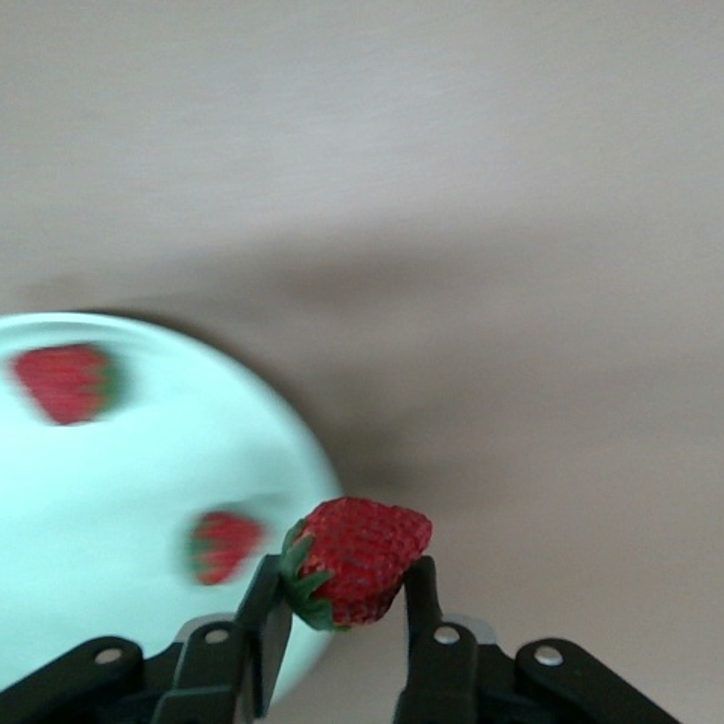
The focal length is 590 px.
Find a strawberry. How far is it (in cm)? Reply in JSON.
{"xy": [349, 557], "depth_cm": 14.4}
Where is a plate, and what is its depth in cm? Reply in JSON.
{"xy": [42, 531], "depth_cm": 24.9}
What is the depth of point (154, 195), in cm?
22.4
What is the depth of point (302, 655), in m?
0.253
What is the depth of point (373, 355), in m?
0.248
